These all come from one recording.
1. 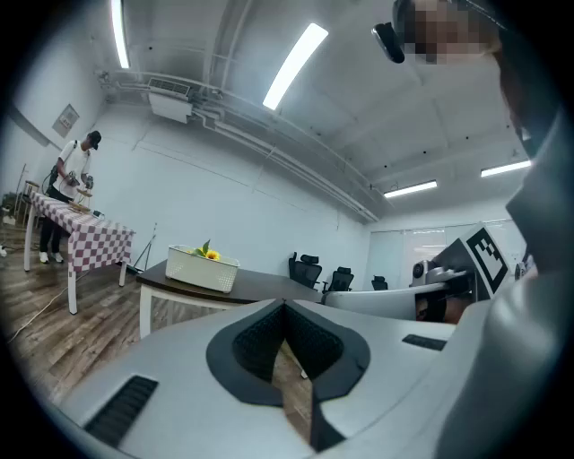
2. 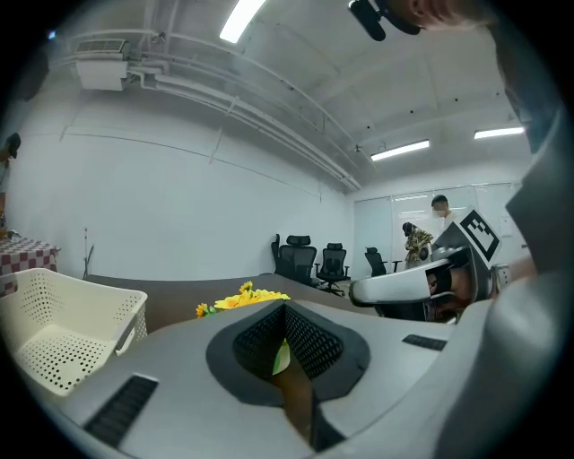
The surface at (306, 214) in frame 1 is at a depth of 3.0 m.
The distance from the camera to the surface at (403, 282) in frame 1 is 2.5 m.
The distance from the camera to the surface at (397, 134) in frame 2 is 2.1 m.
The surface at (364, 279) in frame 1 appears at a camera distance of 3.5 m.
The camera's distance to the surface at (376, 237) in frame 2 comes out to 3.0 m.
